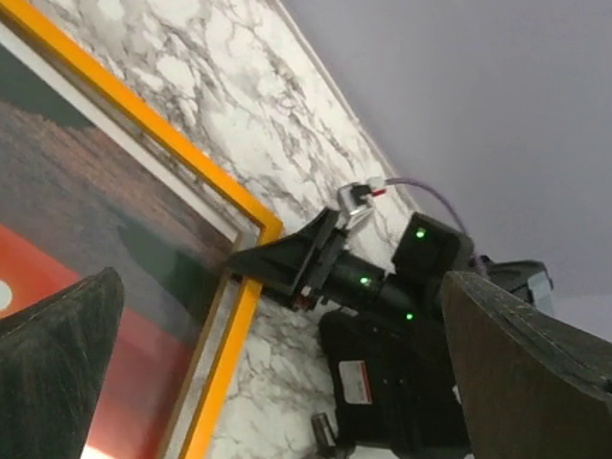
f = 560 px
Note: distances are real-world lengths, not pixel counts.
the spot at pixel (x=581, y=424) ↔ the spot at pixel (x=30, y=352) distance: 9 centimeters
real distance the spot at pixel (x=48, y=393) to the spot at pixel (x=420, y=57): 81 centimeters
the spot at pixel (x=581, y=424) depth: 8 centimeters
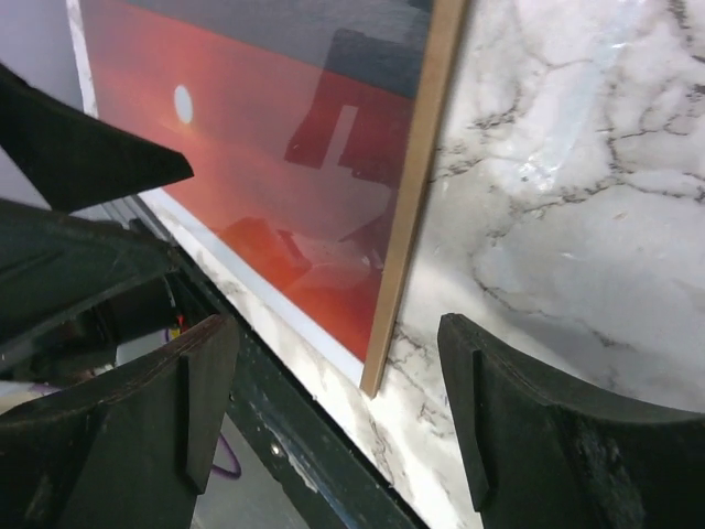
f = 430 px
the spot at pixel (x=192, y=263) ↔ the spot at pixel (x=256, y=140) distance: 17 centimeters
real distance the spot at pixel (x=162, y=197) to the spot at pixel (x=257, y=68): 20 centimeters
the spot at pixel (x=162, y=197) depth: 38 centimeters
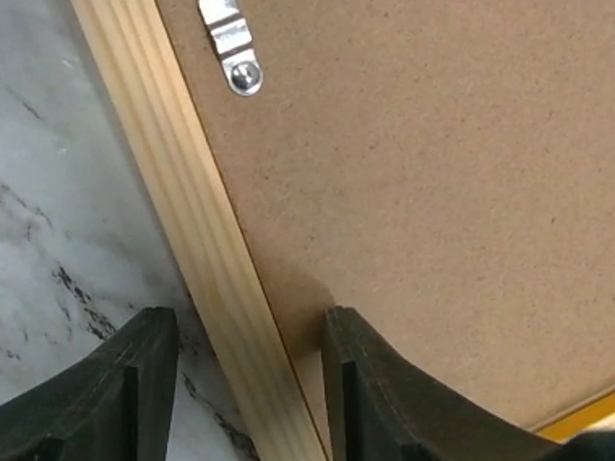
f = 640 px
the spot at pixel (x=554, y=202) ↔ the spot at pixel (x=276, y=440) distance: 9 centimeters
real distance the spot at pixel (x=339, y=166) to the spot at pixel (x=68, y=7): 7 centimeters
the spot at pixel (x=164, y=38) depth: 13 centimeters
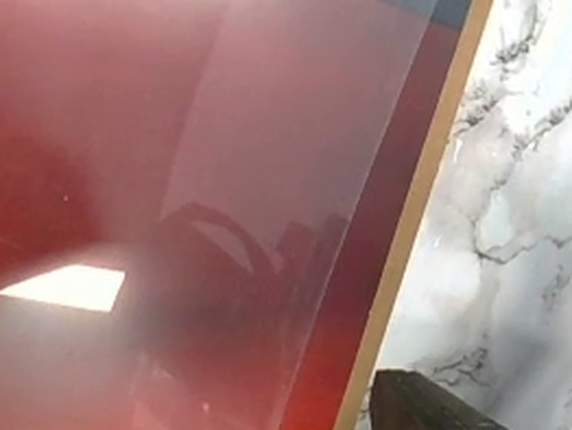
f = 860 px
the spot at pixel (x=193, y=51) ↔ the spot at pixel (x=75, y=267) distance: 5 centimeters
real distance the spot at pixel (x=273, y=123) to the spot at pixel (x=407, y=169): 5 centimeters
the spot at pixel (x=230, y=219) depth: 19 centimeters
